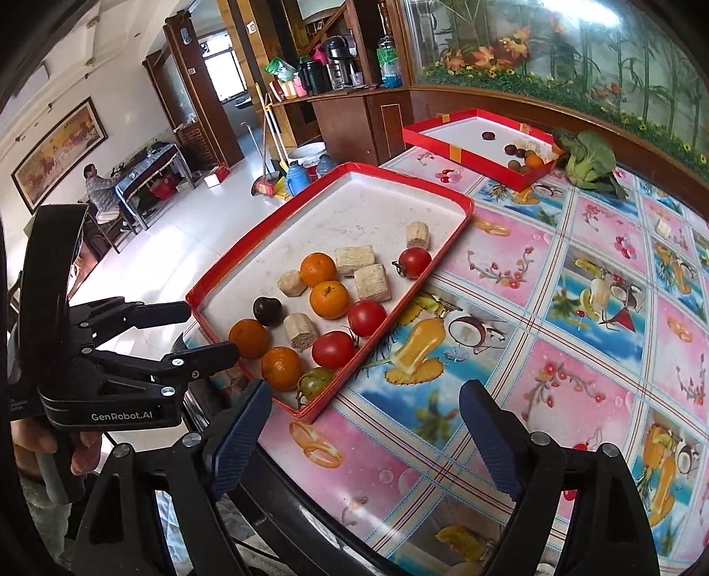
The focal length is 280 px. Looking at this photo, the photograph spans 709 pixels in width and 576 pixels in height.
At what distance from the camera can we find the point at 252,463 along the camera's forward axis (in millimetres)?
178

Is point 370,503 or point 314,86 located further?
point 314,86

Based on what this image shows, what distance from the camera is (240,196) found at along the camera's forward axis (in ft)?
7.72

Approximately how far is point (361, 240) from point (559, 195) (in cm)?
31.5

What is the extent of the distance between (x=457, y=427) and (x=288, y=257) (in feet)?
0.82

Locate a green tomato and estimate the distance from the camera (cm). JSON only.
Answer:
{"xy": [315, 380], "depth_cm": 19.8}

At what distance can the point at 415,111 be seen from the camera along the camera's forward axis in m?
1.26

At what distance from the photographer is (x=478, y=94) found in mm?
960

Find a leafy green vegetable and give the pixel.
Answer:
[586,161]

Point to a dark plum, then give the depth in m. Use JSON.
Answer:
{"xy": [268, 310], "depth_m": 0.244}

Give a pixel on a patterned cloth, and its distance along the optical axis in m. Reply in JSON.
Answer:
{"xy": [582, 312], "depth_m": 0.201}

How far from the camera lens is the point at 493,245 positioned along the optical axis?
281 mm

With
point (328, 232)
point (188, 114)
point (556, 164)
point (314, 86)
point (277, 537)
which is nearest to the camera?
point (277, 537)

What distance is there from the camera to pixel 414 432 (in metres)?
0.18

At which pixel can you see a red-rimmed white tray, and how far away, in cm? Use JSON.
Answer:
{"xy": [357, 170], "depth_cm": 38.5}

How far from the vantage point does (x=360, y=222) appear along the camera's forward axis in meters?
0.33

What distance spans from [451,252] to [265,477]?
27.9 centimetres

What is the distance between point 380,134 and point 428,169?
1.19 m

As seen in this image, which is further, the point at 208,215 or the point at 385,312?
the point at 208,215

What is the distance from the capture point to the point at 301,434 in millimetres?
192

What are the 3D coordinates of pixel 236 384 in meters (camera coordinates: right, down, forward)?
(-0.111, 0.088, 0.231)

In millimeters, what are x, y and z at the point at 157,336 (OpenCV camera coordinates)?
(-1233, 277, 1389)
